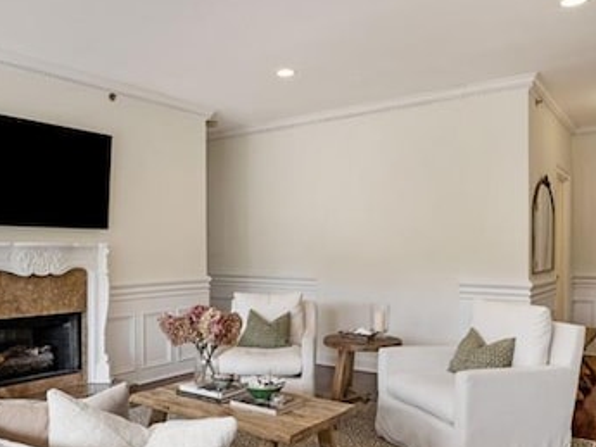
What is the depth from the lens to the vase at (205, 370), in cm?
315.0
